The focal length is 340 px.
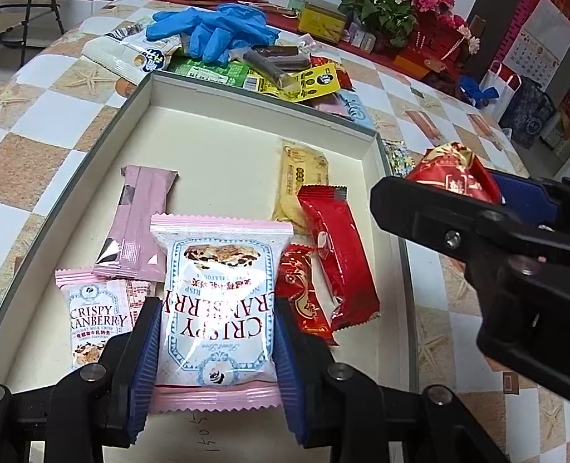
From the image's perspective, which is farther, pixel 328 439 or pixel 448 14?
pixel 448 14

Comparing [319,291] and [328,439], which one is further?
[319,291]

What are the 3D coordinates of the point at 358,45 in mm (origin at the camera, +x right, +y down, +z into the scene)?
(329, -740, 1225)

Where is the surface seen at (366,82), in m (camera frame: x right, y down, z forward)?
(0.121, -0.203, 0.437)

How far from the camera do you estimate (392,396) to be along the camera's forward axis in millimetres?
78

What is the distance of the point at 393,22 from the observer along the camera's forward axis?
1112mm

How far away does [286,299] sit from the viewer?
117 mm

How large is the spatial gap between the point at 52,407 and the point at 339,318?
0.161 meters

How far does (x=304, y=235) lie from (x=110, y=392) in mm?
166

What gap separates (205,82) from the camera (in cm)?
25.7

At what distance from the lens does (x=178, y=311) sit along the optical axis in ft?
0.339

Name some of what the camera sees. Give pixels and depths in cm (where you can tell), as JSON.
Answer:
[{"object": "yellow packet", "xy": [302, 181]}, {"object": "pink bar", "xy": [141, 220], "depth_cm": 17.8}, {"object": "pink-and-white Crispy Cranberry packet", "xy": [219, 309], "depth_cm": 10.7}, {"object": "cream tray", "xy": [124, 109], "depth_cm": 21.2}]

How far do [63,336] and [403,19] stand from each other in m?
1.445

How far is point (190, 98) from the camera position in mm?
265

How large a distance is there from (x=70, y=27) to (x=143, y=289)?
1.622 meters

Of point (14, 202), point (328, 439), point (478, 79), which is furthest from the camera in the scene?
point (478, 79)

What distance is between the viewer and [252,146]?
0.272 metres

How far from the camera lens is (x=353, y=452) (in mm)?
56
